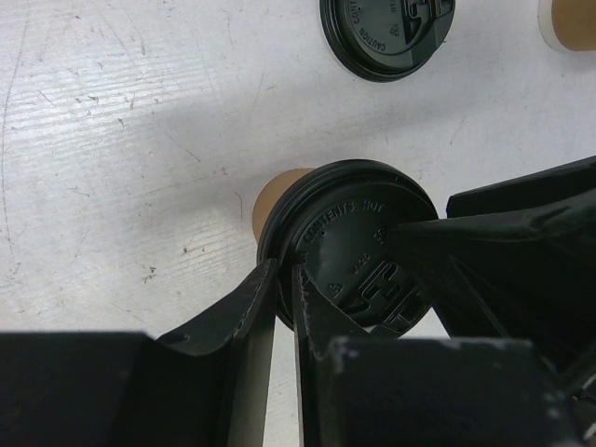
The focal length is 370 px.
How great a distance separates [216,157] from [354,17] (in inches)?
4.66

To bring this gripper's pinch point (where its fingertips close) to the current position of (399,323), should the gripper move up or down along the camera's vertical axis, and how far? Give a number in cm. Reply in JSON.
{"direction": "down", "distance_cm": 2.8}

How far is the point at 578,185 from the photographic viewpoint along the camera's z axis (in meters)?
0.119

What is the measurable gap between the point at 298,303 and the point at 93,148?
169 mm

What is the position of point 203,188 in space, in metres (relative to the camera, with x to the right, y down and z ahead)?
(-0.058, -0.025, 0.230)

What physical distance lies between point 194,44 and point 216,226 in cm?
10.9

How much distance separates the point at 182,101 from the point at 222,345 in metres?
0.183

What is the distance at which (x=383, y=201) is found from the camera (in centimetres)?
15.6

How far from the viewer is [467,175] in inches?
11.62

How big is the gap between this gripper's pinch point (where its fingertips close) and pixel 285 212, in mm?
23

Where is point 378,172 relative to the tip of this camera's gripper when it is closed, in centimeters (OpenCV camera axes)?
(4.0, -4.1, 0.8)

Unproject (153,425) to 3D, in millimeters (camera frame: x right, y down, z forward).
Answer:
(-15, 21, 39)

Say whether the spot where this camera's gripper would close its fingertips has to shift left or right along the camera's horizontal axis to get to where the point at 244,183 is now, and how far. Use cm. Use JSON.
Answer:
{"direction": "left", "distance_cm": 2.8}

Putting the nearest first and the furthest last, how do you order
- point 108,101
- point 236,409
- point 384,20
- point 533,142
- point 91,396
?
point 91,396
point 236,409
point 108,101
point 384,20
point 533,142

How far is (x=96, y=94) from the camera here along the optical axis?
198mm

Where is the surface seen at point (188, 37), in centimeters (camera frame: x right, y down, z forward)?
(-6.1, -10.8, 20.6)

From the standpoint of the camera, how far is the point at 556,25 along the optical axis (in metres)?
0.269

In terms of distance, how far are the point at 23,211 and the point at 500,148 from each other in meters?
0.340

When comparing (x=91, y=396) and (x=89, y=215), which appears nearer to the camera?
(x=91, y=396)

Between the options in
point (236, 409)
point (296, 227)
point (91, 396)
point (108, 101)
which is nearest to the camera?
point (91, 396)

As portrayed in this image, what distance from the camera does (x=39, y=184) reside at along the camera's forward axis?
7.90 inches

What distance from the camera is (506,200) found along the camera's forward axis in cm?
14.3

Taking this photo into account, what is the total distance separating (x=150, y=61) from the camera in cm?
20.3

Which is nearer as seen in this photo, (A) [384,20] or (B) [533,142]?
(A) [384,20]

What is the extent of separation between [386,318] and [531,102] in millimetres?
244

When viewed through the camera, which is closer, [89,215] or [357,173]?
[357,173]

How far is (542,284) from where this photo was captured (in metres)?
0.093
